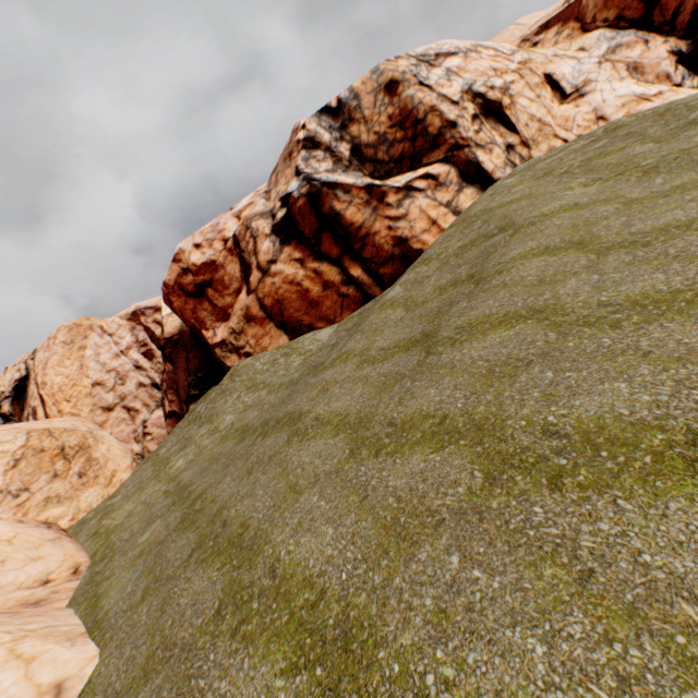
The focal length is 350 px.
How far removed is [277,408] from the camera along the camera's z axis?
13258 mm

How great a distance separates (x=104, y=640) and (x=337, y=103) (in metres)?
28.1

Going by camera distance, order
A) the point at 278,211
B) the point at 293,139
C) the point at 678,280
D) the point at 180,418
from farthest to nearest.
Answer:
the point at 180,418 > the point at 293,139 > the point at 278,211 > the point at 678,280

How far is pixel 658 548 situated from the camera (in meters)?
2.70

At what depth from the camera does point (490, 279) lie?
9.69 m

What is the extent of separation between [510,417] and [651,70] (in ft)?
123

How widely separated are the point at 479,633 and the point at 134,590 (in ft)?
28.2

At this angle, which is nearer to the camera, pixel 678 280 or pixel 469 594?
pixel 469 594

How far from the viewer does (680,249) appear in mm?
6301

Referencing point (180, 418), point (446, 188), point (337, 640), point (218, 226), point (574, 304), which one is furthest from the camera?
point (180, 418)

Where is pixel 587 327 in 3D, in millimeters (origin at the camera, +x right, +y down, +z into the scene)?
(3873, -346, 5672)

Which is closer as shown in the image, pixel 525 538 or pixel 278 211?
pixel 525 538

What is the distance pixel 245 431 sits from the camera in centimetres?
1516

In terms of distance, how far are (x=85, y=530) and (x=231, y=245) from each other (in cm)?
1904

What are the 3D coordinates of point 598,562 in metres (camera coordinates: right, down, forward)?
(2.00, 1.71, 2.80)

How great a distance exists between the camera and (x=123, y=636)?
21.5 ft

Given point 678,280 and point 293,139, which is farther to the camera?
point 293,139

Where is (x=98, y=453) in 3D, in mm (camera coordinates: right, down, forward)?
(-17246, 7176, 24047)

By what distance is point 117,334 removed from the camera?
5531cm

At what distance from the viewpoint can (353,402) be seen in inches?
344

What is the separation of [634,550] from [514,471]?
1.35 metres

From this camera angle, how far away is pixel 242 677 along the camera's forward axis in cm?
376

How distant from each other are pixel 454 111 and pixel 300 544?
79.9ft
